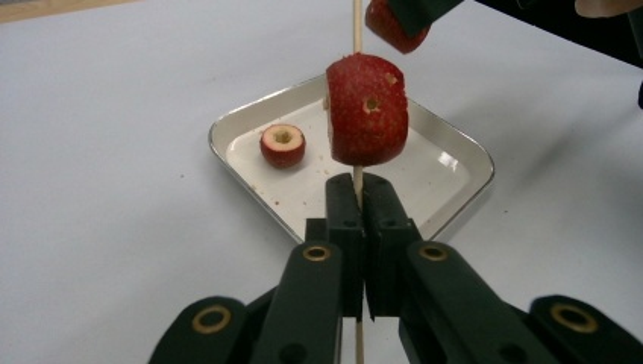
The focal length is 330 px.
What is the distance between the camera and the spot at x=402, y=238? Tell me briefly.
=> 7.1 cm, roughly.
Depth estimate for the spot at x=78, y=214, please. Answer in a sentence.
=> I'd say 18.1 cm.
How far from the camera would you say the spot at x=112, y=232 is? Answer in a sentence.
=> The spot at x=112, y=232 sits about 17.6 cm away.
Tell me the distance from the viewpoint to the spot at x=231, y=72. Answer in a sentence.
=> It's about 28.9 cm away.
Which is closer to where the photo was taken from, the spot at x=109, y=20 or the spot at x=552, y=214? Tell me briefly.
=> Should be the spot at x=552, y=214.
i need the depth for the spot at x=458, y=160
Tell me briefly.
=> Depth: 24.1 cm.
